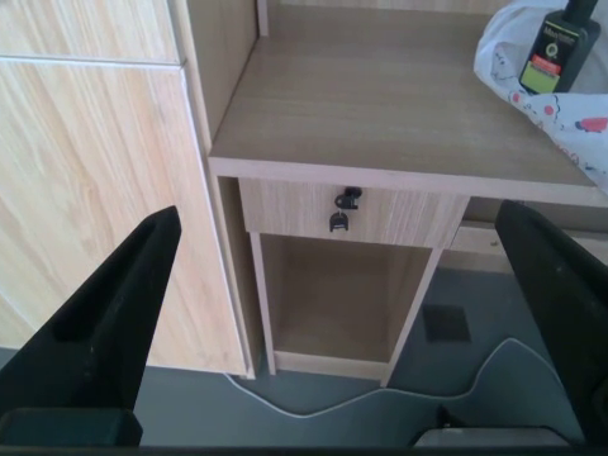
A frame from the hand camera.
How much distance separates the camera from the surface at (475, 350)? Roughly is fine.
1097 millimetres
So how far away from us is the keyed drawer @ (338, 212) in this picture? Roughly is fine.
540 millimetres
How far apart, point to point, are the keyed drawer @ (338, 212) and the surface at (560, 189)? Roughly is fine.
260 millimetres
Okay, the surface at (469, 308) versus the surface at (347, 41): which one's closer to the camera?
the surface at (347, 41)
